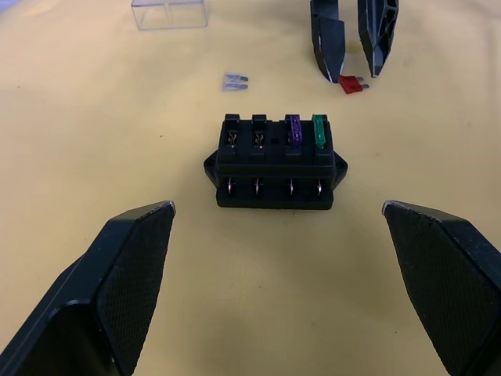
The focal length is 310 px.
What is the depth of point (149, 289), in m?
0.079
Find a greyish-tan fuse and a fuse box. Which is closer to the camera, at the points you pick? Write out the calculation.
Greyish-tan fuse: pixel (233, 81), depth ≈ 24.0 cm
Fuse box: pixel (274, 162), depth ≈ 16.0 cm
Depths: 16.0 < 24.0
Closer: fuse box
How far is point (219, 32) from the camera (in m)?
0.281
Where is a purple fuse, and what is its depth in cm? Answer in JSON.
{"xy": [295, 129], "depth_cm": 16.0}
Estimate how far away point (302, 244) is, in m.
0.163
